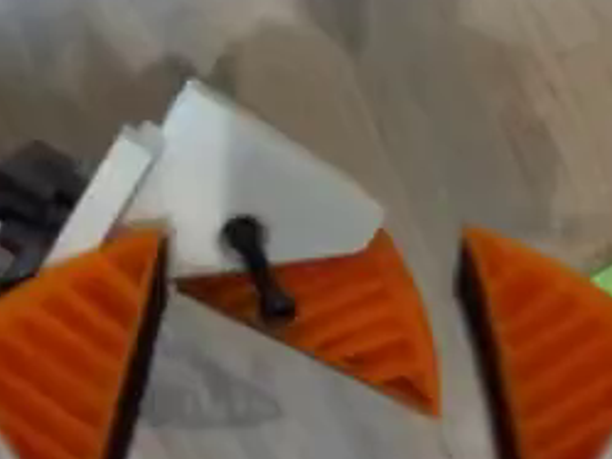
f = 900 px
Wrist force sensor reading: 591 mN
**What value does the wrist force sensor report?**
The wrist force sensor reports 591 mN.

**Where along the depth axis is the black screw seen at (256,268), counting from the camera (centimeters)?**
~20.1 cm

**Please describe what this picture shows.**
The blurry picture shows two ribbed orange gripper fingers at the left and right edges, with a white angular piece, a ribbed orange piece and a small black pin-like object between them above a greyish-brown surface.

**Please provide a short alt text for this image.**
Blurry gripper view of white and orange pieces with a small dark pin-like object.

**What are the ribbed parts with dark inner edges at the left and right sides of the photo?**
They are the fingers of the gripper.

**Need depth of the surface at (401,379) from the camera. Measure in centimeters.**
~22.4 cm

